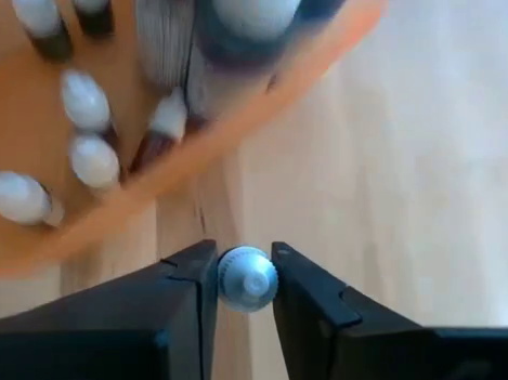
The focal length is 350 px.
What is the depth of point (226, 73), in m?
0.128
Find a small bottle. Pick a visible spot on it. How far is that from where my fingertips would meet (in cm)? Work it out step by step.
Where the fingertips would meet: pixel (248, 254), depth ≈ 10.9 cm
Small bottle: pixel (246, 277), depth ≈ 8.9 cm
Ahead = object depth - fingertip depth = 8.9 - 10.9 = -2.0 cm
Right of the fingertips ≈ -0.2 cm
Down from the fingertips ≈ 0.2 cm
Straight-line distance = sqrt(ahead^2 + right^2 + down^2) = sqrt((-2.0)^2 + (-0.2)^2 + 0.2^2) = 2.0 cm
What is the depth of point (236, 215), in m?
0.167
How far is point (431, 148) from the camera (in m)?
0.190
